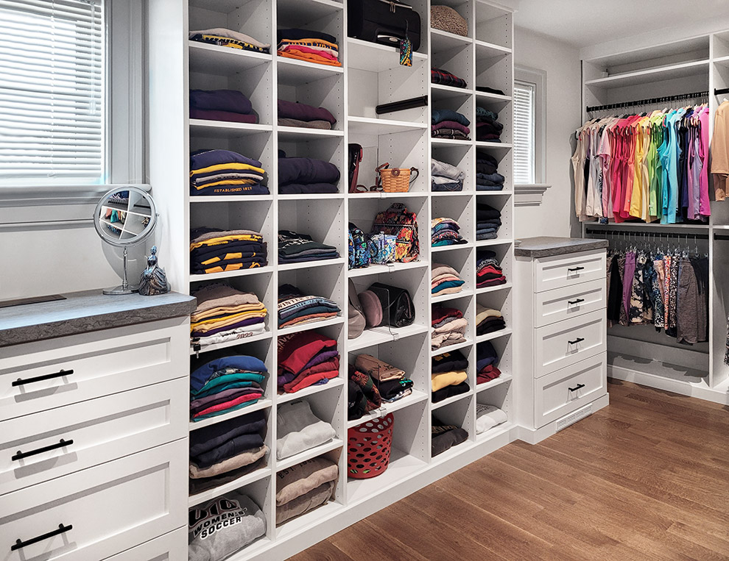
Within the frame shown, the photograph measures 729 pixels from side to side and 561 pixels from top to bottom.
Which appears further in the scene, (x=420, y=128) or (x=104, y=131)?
(x=420, y=128)

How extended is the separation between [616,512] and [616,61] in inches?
135

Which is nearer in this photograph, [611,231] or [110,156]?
[110,156]

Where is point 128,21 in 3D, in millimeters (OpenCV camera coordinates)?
(-891, -978, 2164)

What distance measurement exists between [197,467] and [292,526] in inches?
21.5

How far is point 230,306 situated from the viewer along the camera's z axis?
209 centimetres

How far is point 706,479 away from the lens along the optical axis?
111 inches

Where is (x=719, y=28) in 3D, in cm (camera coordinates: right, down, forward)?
(229, -163, 370)

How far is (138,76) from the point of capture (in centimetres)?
217

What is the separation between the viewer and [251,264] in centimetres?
212

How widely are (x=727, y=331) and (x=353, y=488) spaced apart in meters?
2.90

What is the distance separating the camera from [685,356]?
4332 millimetres

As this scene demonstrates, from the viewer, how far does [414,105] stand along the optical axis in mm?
2760

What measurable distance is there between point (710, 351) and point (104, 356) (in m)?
3.75

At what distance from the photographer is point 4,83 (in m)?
1.94

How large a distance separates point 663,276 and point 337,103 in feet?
9.23

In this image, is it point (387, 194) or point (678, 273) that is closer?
point (387, 194)

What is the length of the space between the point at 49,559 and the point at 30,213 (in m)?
1.11

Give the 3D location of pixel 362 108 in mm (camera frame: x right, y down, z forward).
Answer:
(-9, -873, 2904)

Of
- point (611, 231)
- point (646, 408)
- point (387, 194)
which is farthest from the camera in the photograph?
point (611, 231)

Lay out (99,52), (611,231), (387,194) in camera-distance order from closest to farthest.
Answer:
1. (99,52)
2. (387,194)
3. (611,231)

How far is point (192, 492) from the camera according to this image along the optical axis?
2012mm

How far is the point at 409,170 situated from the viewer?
8.74ft
